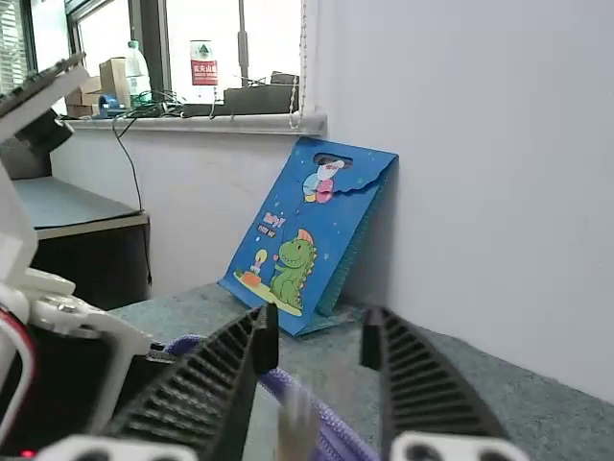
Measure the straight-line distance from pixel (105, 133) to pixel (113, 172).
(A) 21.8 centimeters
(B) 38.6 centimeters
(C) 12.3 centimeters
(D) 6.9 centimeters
(C)
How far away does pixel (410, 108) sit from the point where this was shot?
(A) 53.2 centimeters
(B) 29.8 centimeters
(A)
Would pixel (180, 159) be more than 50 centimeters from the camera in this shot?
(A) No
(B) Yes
(B)
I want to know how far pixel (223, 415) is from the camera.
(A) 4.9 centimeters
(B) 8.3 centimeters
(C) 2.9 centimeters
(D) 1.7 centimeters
(B)
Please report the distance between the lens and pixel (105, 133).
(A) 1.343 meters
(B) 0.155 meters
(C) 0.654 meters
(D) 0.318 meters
(A)
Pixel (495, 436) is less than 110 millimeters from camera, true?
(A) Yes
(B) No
(A)
